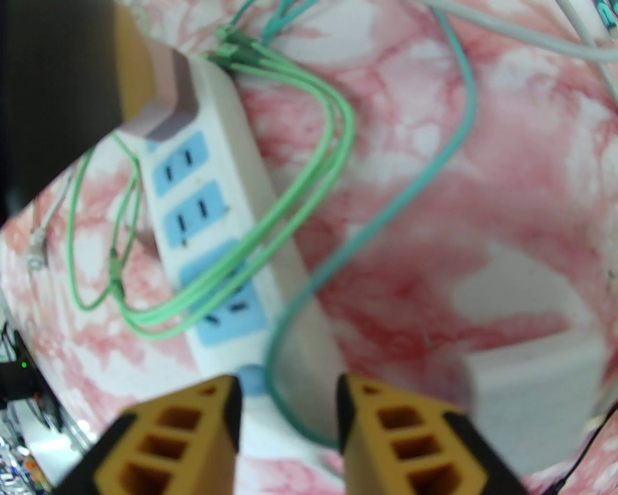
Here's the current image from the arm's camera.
Input: I'm wondering how far the white socket strip seen at (217, 112) is from the point at (266, 108). (in centimeters)
Output: 2.9cm
Input: which is nearer, the white socket strip seen at (217, 112) or the point at (304, 352)
Output: The point at (304, 352)
Input: Estimate how far from the lens the point at (198, 110) is. (in centimeters)
Output: 12.5cm
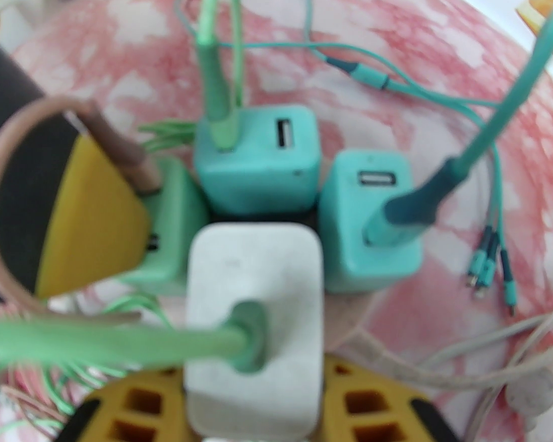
Input: I'm wondering how far the socket seen at (352, 314) is from the white plug seen at (257, 263). (in centimeters)
Output: 6.1cm
Input: which is nearer, the white plug seen at (257, 263) or the point at (247, 11)
Output: The white plug seen at (257, 263)
Input: Estimate how far from the lens the socket seen at (352, 314) is. (in centimeters)
Output: 12.3cm
